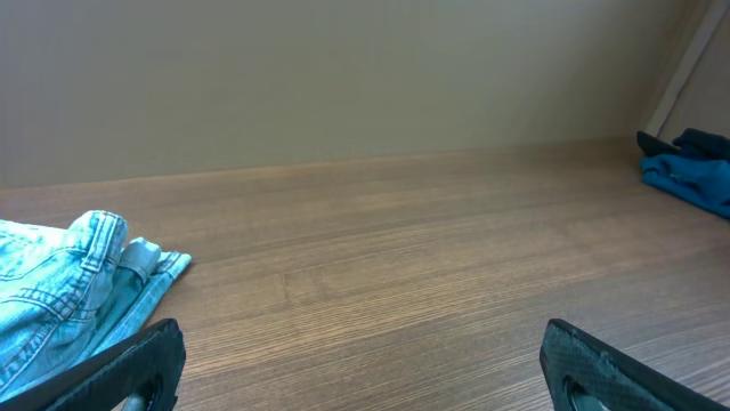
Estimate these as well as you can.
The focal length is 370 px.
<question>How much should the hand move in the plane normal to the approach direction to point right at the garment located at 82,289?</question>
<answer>Left by 20.8 cm, down by 10.1 cm</answer>
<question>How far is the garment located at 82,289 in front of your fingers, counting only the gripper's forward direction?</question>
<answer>14.4 cm</answer>
